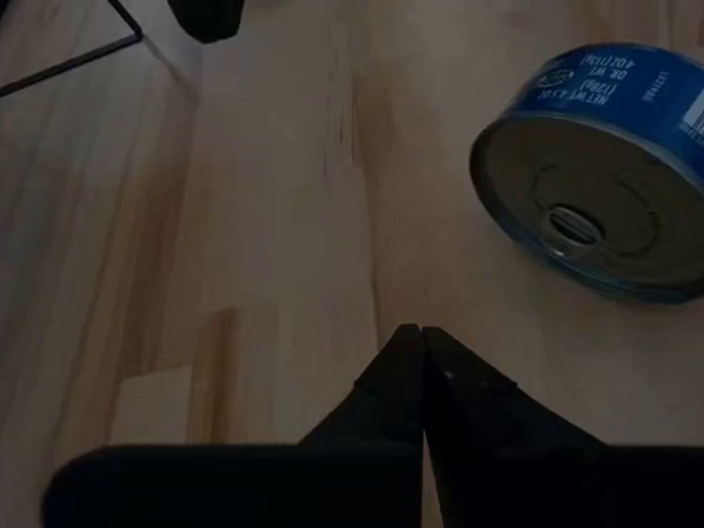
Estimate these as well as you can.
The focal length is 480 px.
Determine whether point (62, 159) is positioned at a distance of less than 200 millimeters from the camera. (yes/no)
Answer: no
So how far away from us is point (324, 167) in this picture? Answer in a sentence.
Answer: From the lens, point (324, 167) is about 259 millimeters away.
Depth order question: does point (553, 66) come after point (40, 427) going away from the camera? (yes/no)
Answer: no
Give an estimate of the distance between point (390, 59) and point (62, 159). Answer in a sentence.
Answer: The distance separating point (390, 59) and point (62, 159) is roughly 247 millimeters.
How much distance separates the camera from point (390, 59)? Answer in a sentence.
Answer: Measured from the camera, point (390, 59) is 282 millimeters away.
In this picture, how far from the camera is point (103, 132)? Answer in a sentence.
Answer: The camera sees point (103, 132) at a depth of 354 millimeters.
Estimate, in the real 3D scene, the distance from point (483, 74) to point (103, 132). Answer in a sentence.
Answer: The distance from point (483, 74) to point (103, 132) is 269 millimeters.
Judging from the image, how far is point (553, 66) from point (40, 427)? Answer in a sentence.
Answer: The real-world distance between point (553, 66) and point (40, 427) is approximately 278 millimeters.
